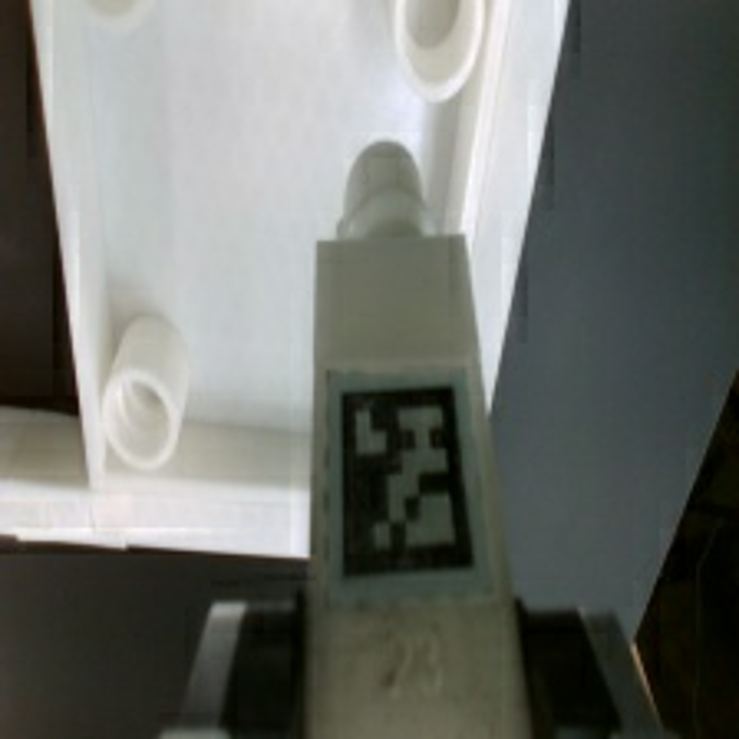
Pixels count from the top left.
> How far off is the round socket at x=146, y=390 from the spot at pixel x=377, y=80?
14 centimeters
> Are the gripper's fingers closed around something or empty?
The fingers are closed around a pale piece.
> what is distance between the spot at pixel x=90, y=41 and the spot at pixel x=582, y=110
21 centimeters
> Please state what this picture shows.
The picture shows a pale rectangular piece bearing a black-and-white square-patterned marker, held between gripper fingers above a white tray-like part with hollow cylindrical posts.
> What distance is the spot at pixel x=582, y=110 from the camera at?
23 centimeters
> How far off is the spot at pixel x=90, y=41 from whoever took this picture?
21 centimeters
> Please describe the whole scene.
A gripper at the bottom of the view holds a long, pale piece that has a rounded tip, a black-and-white marker and the number 23 on it. Beyond it lies a white, shallow part with raised edges and hollow cylindrical posts. The surroundings are dark, with a large grey-blue surface on the right.
